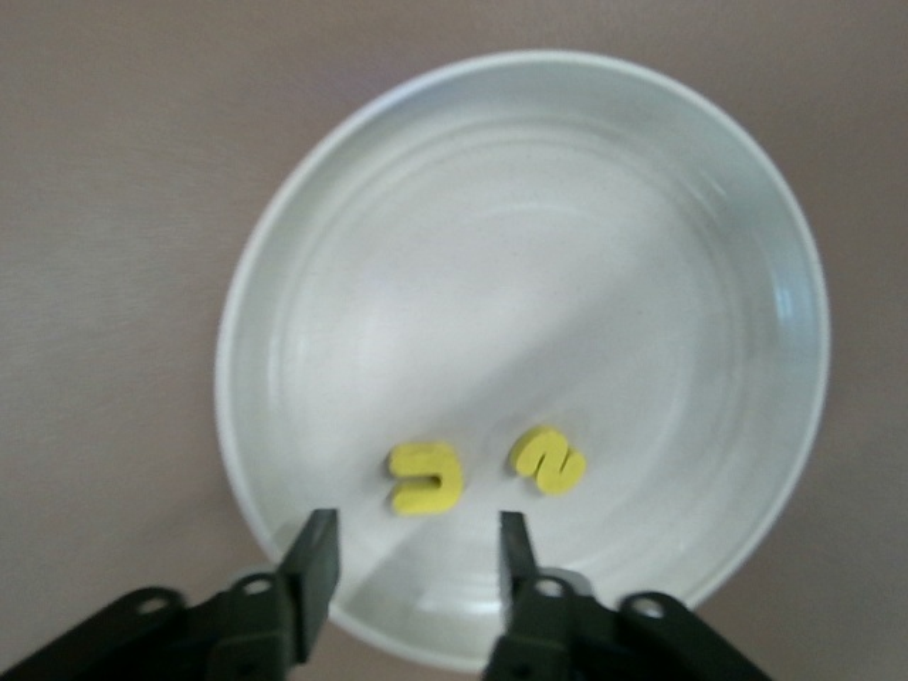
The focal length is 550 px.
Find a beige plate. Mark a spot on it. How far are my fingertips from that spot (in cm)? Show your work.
Where the fingertips would meet: pixel (421, 542), depth ≈ 16.4 cm
Beige plate: pixel (568, 212), depth ≈ 18.0 cm
Forward = object depth − fingertip depth = 18.0 − 16.4 = 1.6 cm
Right of the fingertips ≈ 4.7 cm
Down from the fingertips ≈ -10.3 cm
Total distance = √(forward² + right² + down²) = √(1.6² + 4.7² + (-10.3)²) = 11.4 cm
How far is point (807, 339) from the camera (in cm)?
18.7
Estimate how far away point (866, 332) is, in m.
0.210
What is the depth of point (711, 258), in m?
0.187
